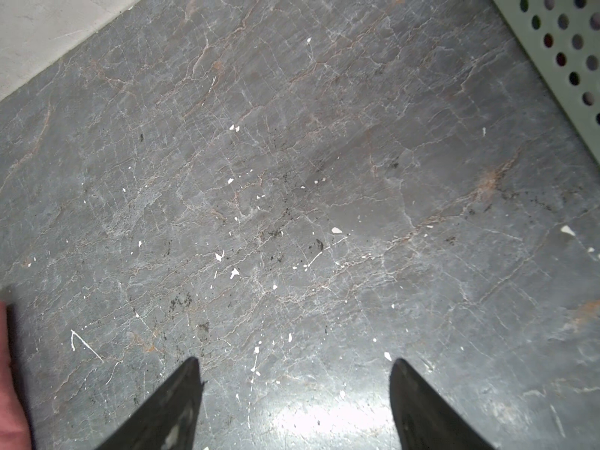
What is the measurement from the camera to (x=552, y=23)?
0.531 ft

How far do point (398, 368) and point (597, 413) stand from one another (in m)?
0.192

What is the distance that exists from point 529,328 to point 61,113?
1.913 ft

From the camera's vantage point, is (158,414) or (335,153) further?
(335,153)

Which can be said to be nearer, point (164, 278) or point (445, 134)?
point (445, 134)

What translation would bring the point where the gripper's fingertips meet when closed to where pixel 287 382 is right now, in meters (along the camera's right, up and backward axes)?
(-0.010, -0.085, -0.138)

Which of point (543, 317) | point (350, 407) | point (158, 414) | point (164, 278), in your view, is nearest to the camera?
point (158, 414)

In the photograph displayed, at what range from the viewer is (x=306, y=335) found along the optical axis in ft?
0.753

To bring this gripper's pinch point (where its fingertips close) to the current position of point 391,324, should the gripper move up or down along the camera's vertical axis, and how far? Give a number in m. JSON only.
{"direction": "down", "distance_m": 0.026}

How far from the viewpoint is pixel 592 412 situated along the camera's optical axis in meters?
0.168

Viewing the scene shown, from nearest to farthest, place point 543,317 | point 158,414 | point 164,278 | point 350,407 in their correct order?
point 158,414
point 543,317
point 350,407
point 164,278

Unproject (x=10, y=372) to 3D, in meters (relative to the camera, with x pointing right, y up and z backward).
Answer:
(-0.407, -0.195, -0.349)

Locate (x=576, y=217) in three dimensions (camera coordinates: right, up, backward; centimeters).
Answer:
(19.1, 0.5, -17.7)

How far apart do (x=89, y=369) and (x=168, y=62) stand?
1.205ft

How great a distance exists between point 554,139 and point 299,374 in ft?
0.867

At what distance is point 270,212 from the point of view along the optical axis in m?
0.249

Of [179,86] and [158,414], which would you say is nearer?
[158,414]

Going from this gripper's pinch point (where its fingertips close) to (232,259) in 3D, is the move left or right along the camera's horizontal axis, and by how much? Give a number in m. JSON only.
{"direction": "left", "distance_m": 0.068}

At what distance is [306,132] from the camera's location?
0.243m

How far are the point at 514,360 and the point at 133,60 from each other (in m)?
0.487

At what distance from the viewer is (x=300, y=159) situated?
243 millimetres

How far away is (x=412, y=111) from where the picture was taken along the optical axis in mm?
214

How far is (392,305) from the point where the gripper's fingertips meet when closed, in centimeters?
13.9

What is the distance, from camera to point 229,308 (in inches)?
10.06

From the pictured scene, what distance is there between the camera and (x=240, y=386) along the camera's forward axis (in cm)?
24.6

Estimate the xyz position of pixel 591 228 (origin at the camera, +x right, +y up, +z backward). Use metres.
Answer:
(0.198, -0.002, -0.174)

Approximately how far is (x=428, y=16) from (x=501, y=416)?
11.71 inches
